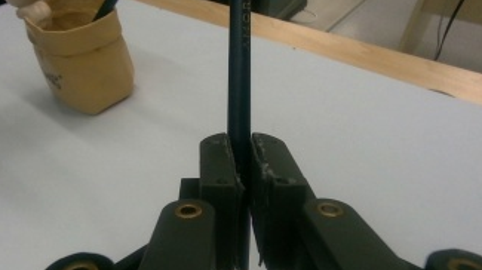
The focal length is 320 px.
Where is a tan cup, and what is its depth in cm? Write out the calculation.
Location: (79, 46)
Endpoints: (41, 64), (123, 40)
Size in pixels = √((123 − 41)² + (64 − 40)²) = 85 px
True size ≈ 6.9 cm
Distance = focal length × true size / size in pixels = 320 × 6.9 / 85 = 26.0 cm
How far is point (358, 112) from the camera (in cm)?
28.2
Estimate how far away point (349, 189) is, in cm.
22.5
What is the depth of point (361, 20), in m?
2.007
